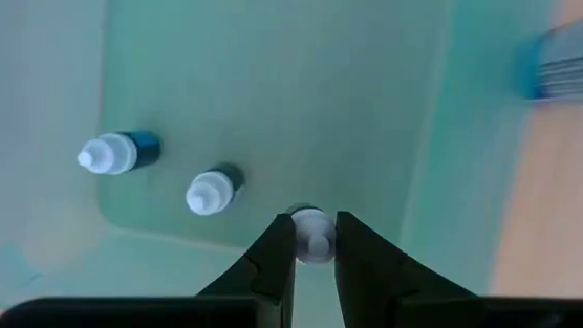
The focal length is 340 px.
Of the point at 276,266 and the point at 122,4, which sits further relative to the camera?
the point at 122,4

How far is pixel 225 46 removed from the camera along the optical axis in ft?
0.552

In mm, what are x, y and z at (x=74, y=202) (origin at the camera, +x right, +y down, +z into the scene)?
(-119, 21, 183)

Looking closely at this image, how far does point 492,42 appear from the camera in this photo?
0.162m

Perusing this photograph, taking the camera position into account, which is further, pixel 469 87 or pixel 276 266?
pixel 469 87

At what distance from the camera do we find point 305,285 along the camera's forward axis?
7.15 inches

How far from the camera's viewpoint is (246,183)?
17.7cm

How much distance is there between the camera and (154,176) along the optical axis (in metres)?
0.179

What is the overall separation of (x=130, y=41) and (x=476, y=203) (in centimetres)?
19.3

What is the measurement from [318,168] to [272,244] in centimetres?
9.8

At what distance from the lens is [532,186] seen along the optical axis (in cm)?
17.0

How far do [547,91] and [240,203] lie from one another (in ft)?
0.509

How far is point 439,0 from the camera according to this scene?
6.33 inches

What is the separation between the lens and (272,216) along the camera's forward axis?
0.178 m

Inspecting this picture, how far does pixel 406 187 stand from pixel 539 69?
0.082 m

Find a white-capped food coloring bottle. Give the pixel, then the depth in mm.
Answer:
(311, 236), 102 mm

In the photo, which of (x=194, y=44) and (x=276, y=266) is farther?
(x=194, y=44)

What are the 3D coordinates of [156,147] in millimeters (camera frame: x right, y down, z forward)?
(-69, -8, 171)
